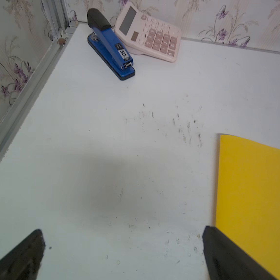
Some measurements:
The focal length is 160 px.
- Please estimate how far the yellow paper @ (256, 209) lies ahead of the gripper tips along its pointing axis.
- 9.6 cm
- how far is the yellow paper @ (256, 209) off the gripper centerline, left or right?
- right: 17.6 cm
